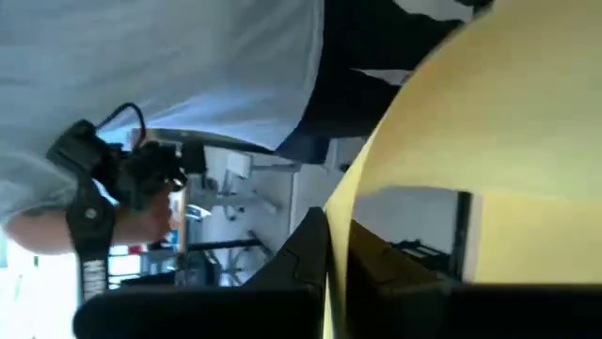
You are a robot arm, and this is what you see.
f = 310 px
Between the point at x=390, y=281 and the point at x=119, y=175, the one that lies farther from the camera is the point at x=119, y=175.
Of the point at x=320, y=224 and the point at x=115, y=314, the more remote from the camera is the point at x=320, y=224.
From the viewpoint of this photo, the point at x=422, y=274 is 6.2 cm away.
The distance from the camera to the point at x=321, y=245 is 7.5 cm.
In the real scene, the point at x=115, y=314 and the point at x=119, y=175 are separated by 36.8 cm, point to point.
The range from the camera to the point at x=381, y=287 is 5.7 cm.
